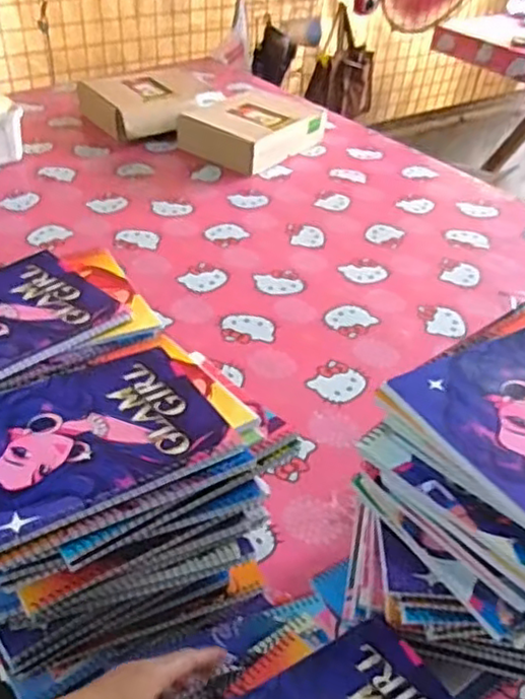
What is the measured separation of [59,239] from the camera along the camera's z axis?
46.00 inches

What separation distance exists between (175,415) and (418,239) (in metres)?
0.876

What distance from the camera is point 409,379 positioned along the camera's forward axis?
459mm

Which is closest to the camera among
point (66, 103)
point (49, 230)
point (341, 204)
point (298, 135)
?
point (49, 230)

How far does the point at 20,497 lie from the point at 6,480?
0.82 inches

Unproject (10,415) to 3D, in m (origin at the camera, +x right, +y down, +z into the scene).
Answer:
(-0.193, 0.053, 0.488)

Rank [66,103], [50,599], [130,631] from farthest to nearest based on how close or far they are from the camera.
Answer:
[66,103] > [130,631] > [50,599]

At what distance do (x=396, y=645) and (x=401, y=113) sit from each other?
257.3 cm

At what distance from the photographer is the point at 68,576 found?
0.442m

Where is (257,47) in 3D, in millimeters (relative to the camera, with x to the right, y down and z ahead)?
(-26, -880, 2105)

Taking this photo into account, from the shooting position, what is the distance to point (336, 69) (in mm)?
2297

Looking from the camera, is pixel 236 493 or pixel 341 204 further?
pixel 341 204

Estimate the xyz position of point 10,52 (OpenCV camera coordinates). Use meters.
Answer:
(-0.652, -0.742, 1.762)

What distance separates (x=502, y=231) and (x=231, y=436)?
1011 mm

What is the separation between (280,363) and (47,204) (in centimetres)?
61.0

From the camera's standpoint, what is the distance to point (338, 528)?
71.5 cm

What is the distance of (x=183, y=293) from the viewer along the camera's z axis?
106.2cm

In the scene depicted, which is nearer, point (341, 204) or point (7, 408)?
point (7, 408)

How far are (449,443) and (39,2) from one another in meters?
1.785

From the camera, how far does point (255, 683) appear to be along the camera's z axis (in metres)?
0.456

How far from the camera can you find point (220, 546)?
50.4 cm

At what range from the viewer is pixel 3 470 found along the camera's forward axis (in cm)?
44.5

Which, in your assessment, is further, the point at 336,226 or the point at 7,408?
the point at 336,226
